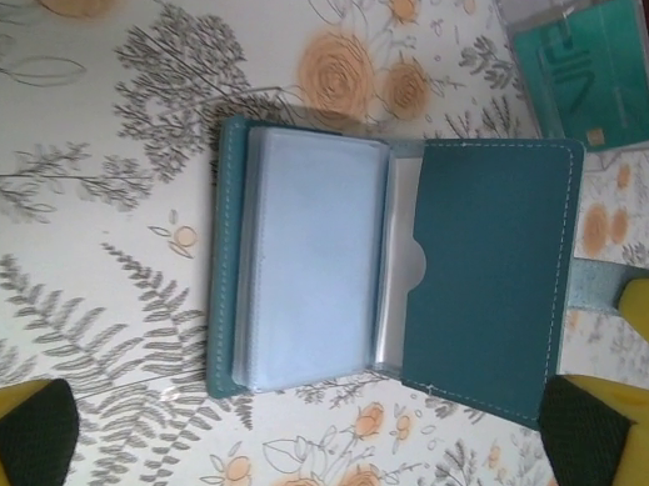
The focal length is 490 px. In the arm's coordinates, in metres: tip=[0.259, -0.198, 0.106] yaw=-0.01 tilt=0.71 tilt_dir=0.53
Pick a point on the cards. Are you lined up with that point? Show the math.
Cards: pixel (313, 259)
Where the gripper would land if lowered vertically: (145, 299)
Gap right in the picture ≈ 0.060 m
Gap up in the picture ≈ 0.010 m
Picture right, in the arm's axes = (cos(yaw), sin(yaw)) = (cos(-0.01), sin(-0.01)) = (1.000, -0.010)
Picture up, in the arm's axes = (-sin(yaw), cos(yaw)) = (0.010, 1.000)
Move = gap right * picture right + gap up * picture up = 0.060 * (1.000, -0.010) + 0.010 * (0.010, 1.000) = (0.060, 0.009) m
Target = tip + move = (0.259, -0.198) + (0.060, 0.009) = (0.319, -0.189) m
Distance to move = sqrt(0.060^2 + 0.009^2) = 0.061 m
Lined up (within 0.02 m)? 0.061 >= 0.02, so no
